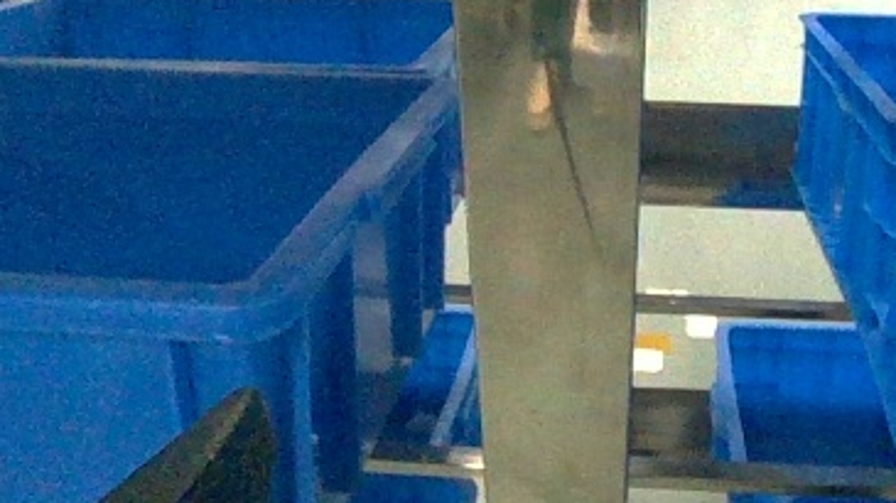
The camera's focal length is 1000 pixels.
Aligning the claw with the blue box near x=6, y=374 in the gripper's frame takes 222 millimeters to the left and 174 millimeters down.
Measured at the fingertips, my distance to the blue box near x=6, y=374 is 346 millimeters.
